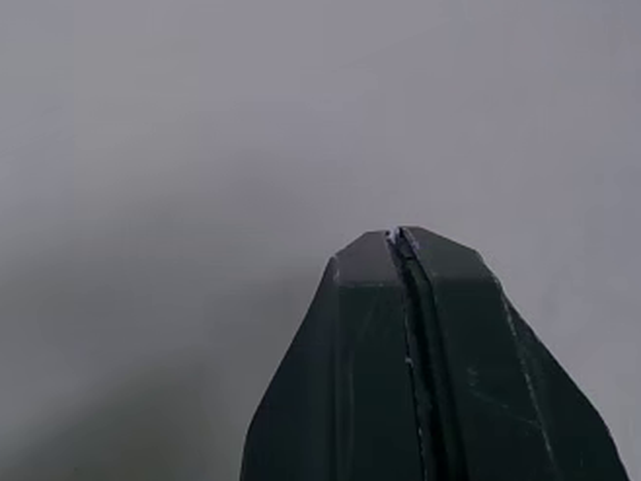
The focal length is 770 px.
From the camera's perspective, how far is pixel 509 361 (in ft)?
0.22

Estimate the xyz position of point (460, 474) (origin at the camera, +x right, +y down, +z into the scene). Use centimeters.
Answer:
(1.1, 1.8, 6.0)

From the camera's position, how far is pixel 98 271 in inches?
5.27

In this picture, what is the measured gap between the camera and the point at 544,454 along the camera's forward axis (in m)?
0.06

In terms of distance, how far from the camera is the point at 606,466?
0.205ft

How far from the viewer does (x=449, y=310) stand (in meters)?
0.07

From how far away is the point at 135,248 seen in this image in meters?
0.14

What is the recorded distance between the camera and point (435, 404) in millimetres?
65

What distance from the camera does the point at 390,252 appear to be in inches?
3.47

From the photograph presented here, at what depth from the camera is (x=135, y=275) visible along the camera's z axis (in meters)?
0.13

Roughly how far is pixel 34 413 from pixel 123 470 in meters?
0.02

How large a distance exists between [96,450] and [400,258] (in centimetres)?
5.6

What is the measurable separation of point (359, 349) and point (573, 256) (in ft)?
0.26

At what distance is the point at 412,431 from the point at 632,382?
0.08 metres

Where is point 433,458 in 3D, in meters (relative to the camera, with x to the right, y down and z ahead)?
(0.009, 0.017, 0.063)

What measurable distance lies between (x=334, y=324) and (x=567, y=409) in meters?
0.02

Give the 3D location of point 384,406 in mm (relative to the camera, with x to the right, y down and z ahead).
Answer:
(5, 14, 65)
